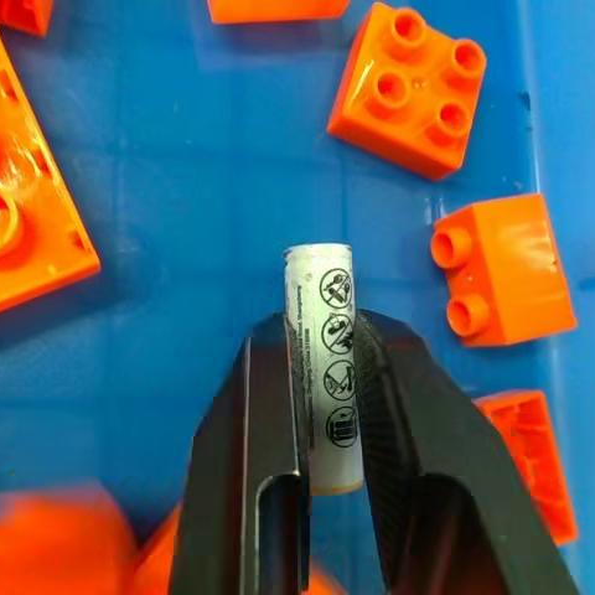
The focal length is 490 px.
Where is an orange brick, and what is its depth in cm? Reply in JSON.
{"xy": [410, 83], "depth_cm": 11.8}
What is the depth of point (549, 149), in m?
0.136
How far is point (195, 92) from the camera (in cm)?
11.6
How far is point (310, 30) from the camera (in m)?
0.125
